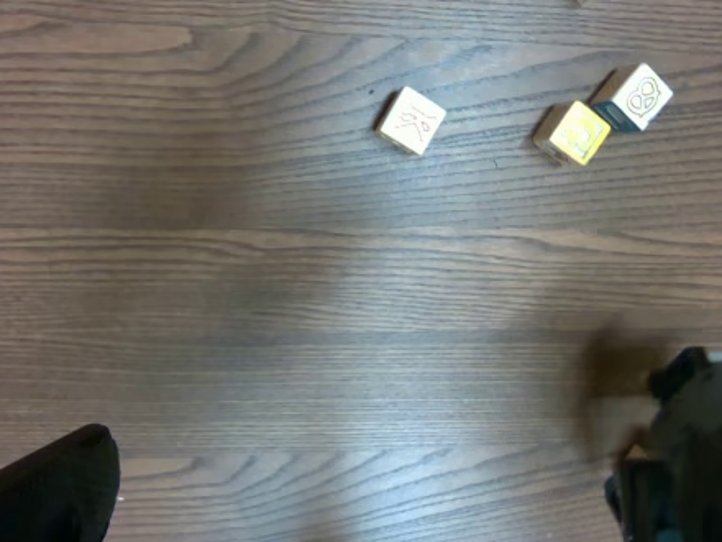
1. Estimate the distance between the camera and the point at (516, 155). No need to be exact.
Estimated at 35 centimetres.
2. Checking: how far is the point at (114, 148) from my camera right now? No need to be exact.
Maybe 33 centimetres.
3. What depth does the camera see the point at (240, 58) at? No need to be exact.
33 centimetres from the camera.
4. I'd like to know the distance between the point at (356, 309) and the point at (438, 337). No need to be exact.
Roughly 6 centimetres.
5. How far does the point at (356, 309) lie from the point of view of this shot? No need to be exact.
It's roughly 37 centimetres from the lens.
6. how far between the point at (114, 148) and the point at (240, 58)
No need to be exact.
About 10 centimetres, straight-line.
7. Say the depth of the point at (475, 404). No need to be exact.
39 centimetres.
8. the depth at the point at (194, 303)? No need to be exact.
36 centimetres.
